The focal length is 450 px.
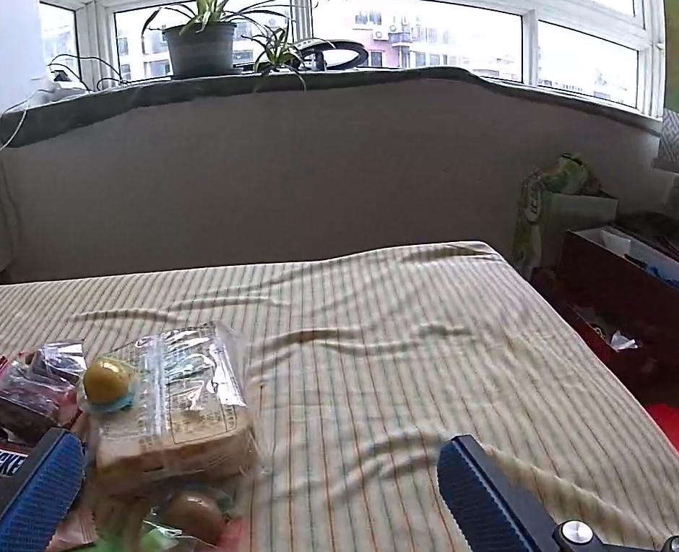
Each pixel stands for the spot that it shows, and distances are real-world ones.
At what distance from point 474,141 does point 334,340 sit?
64.8 cm

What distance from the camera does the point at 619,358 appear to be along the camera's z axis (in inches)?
23.17

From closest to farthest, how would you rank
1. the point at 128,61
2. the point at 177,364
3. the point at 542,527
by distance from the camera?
the point at 542,527 → the point at 177,364 → the point at 128,61

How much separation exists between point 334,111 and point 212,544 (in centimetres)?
72.1

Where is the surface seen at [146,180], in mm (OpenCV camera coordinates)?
(-347, -182, 749)

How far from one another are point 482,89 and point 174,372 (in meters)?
0.786

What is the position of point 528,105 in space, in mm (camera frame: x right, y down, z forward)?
(393, -343, 800)

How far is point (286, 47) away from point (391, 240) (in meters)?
0.413

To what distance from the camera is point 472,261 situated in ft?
1.450

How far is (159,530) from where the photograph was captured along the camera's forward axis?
15.3 centimetres

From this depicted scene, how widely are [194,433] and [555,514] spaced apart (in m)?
0.181

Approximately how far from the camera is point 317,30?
54.40 inches

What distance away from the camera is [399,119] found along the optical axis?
780 mm

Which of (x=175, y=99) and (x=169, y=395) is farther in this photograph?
(x=175, y=99)

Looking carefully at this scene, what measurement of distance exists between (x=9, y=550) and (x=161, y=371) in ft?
0.580

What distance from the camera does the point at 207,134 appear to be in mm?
734

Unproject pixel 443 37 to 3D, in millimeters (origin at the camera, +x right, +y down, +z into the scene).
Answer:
(413, -870, 1443)

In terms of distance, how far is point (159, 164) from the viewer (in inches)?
29.20

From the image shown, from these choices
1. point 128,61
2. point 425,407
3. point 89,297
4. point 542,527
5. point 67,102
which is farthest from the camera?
point 128,61

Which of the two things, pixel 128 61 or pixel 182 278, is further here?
pixel 128 61

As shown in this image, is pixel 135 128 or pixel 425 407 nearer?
pixel 425 407

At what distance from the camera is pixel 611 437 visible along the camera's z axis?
21.9 centimetres

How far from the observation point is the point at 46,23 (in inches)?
37.27
